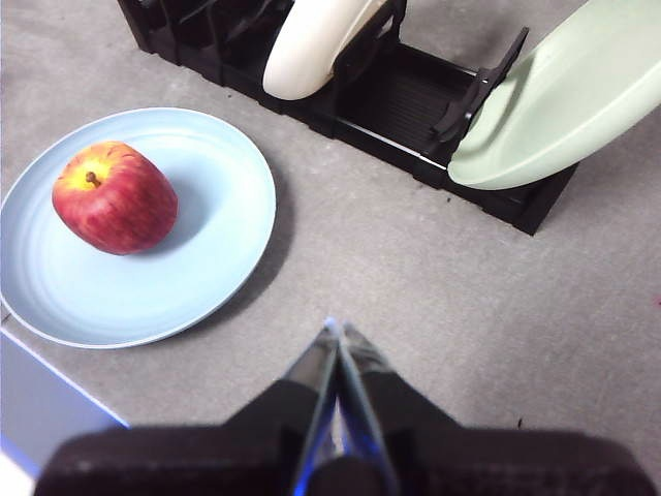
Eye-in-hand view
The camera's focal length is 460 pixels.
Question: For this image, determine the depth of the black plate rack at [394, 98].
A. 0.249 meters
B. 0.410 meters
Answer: B. 0.410 meters

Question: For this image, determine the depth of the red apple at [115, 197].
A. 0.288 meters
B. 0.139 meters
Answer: A. 0.288 meters

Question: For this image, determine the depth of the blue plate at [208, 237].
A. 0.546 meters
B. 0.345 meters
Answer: B. 0.345 meters

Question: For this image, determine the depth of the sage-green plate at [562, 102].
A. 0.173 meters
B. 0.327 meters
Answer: B. 0.327 meters

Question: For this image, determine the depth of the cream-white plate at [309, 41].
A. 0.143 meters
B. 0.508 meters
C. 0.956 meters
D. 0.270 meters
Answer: D. 0.270 meters

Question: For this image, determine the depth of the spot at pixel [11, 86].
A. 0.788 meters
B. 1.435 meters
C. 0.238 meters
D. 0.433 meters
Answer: D. 0.433 meters

